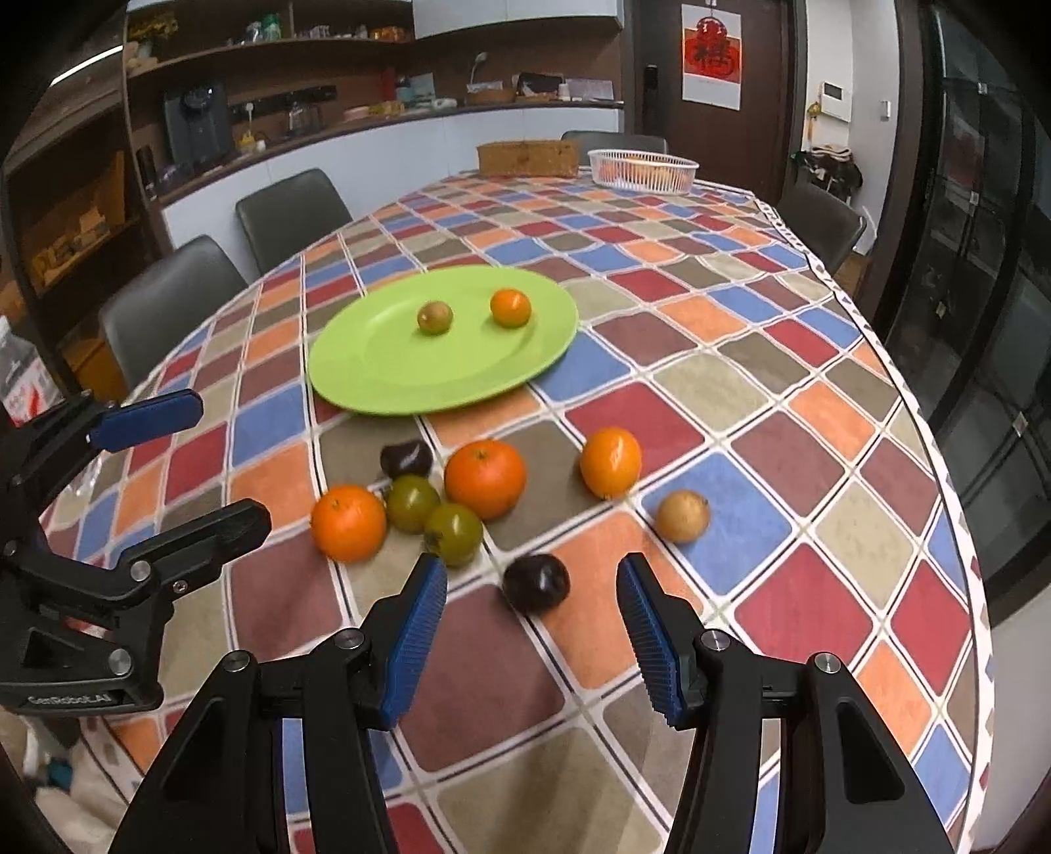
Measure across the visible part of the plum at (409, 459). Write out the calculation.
Actual size ≈ 3.1 cm
Endpoints: (379, 462), (434, 457)
Size in pixels = √((434 − 379)² + (462 − 457)²) = 55 px
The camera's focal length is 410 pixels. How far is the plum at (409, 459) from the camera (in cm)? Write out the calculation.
Distance from the camera = focal length × actual size / size in pixels = 410 × 3.1 / 55 = 23.1 cm
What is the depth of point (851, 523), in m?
0.187
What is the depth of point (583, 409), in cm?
25.8
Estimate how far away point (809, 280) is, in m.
0.423
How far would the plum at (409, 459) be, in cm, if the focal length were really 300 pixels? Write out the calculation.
Distance from the camera = focal length × actual size / size in pixels = 300 × 3.1 / 55 = 16.9 cm
